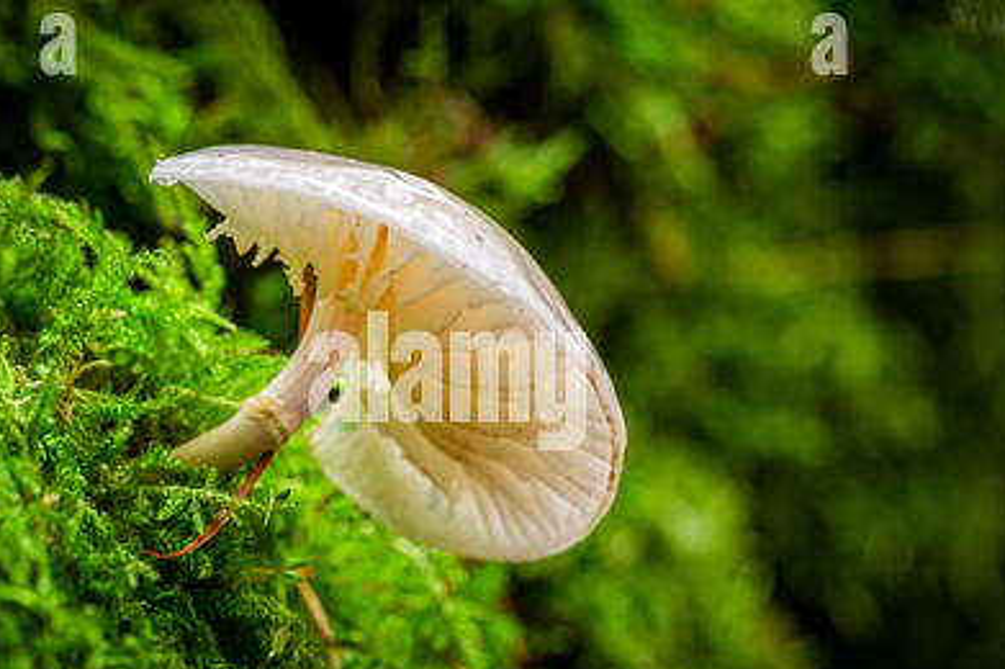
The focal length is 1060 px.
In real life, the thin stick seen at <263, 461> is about 1 in long.
